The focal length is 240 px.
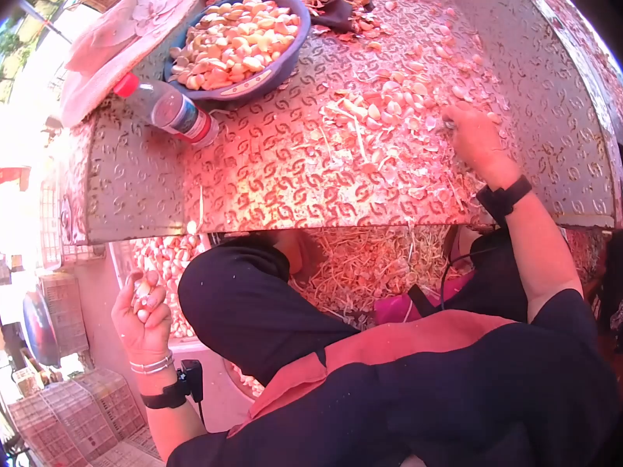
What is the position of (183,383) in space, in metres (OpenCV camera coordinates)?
(-0.186, 0.220, 0.265)

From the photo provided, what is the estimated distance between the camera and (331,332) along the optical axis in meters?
0.38

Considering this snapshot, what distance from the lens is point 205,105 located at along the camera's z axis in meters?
0.40

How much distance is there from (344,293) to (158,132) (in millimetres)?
643

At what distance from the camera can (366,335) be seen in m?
0.30

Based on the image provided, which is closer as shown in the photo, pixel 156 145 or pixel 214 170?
pixel 156 145

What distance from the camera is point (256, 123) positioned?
39.0 cm

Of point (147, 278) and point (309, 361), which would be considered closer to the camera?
point (147, 278)

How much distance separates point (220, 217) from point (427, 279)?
57.3cm

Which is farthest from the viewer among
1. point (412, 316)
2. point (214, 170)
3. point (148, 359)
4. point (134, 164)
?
point (412, 316)

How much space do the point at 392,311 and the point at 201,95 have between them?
2.105 ft

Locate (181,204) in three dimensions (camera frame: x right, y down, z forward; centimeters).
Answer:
(-24.7, -5.8, 40.7)

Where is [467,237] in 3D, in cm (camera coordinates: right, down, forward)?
(44.9, 0.7, 58.2)

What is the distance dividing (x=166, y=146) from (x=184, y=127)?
8.5cm

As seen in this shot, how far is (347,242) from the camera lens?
2.285 feet

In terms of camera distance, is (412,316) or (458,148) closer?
(458,148)

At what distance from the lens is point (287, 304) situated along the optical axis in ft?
1.19

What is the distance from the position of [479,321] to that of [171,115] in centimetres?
48.6

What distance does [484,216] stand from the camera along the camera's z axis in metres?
0.33

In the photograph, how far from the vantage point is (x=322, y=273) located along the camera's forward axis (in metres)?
0.72

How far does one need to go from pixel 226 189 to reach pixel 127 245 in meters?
0.47

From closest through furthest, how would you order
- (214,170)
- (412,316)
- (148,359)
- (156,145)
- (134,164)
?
(148,359) → (134,164) → (156,145) → (214,170) → (412,316)

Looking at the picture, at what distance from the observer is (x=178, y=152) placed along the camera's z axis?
39.1 cm
